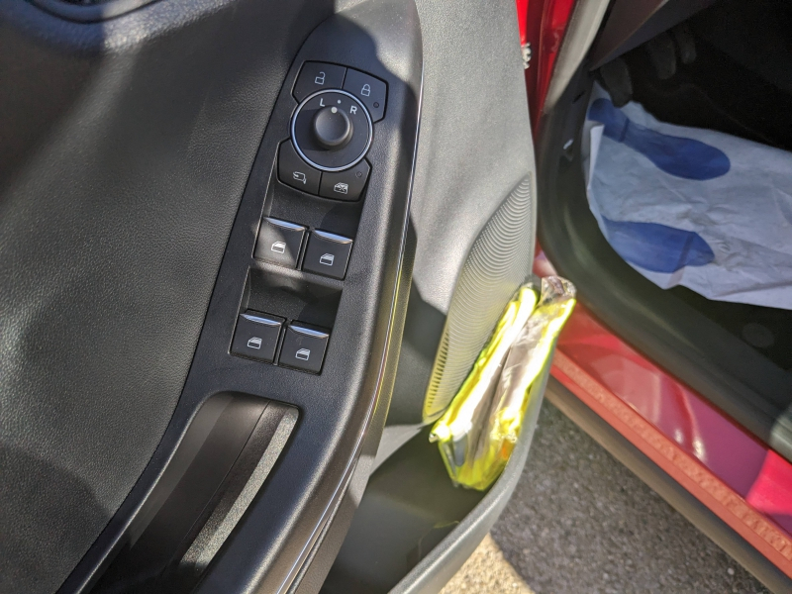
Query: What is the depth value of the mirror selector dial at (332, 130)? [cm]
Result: About 45.8cm
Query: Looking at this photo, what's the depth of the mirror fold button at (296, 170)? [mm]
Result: About 461mm
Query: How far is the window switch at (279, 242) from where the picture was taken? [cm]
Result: About 46.1cm
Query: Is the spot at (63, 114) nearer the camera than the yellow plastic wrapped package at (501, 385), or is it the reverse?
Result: The spot at (63, 114)
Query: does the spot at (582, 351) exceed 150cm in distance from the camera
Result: No
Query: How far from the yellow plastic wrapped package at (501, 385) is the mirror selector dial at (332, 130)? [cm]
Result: About 28.5cm
